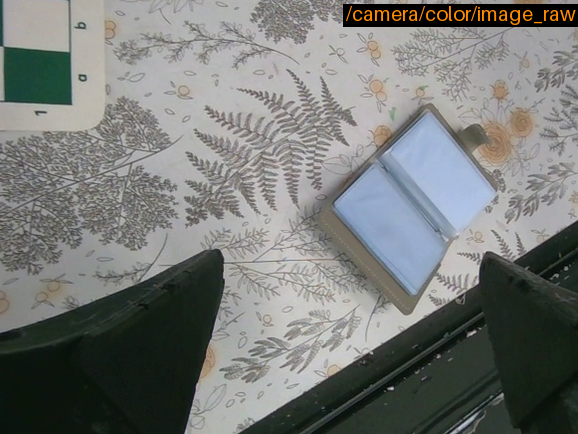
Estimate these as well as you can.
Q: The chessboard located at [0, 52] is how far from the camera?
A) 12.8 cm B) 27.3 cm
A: B) 27.3 cm
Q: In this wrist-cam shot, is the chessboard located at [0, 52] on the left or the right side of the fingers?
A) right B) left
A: B) left
